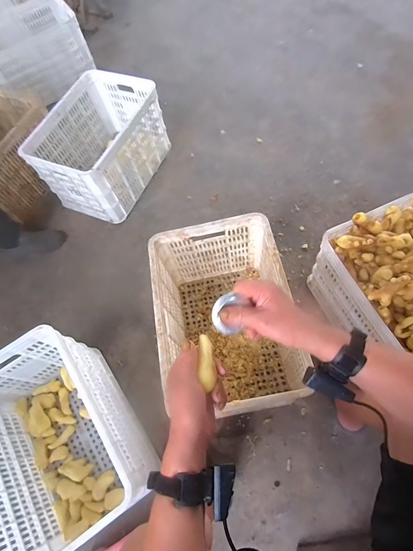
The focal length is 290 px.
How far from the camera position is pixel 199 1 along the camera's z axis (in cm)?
193.0

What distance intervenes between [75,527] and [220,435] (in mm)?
444

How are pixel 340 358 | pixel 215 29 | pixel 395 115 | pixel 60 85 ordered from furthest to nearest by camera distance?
pixel 215 29
pixel 60 85
pixel 395 115
pixel 340 358

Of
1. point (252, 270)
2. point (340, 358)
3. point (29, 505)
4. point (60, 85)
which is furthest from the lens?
point (60, 85)

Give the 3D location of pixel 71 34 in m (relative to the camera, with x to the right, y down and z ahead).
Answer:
(-0.614, -1.091, 1.496)

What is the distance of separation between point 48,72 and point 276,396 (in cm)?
177.5

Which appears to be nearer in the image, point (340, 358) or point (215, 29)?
point (340, 358)

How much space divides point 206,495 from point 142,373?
2.182ft

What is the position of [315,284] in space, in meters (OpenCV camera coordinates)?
(0.379, 0.036, 1.001)

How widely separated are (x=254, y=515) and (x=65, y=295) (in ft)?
3.23

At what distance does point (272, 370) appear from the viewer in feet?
2.95

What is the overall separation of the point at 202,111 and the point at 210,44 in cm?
48.8

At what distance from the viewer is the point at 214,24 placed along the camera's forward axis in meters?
1.83

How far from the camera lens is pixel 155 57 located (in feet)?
5.66

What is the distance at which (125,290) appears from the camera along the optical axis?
1119mm

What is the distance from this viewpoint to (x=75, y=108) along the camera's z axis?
4.175 ft

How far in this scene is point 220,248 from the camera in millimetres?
965

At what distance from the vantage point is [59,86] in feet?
5.14

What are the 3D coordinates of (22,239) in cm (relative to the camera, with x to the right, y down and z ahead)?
(-72.9, -13.4, 121.7)

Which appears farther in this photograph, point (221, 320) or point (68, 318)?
point (68, 318)

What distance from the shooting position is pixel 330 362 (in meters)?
0.39

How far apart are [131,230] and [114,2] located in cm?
174.1
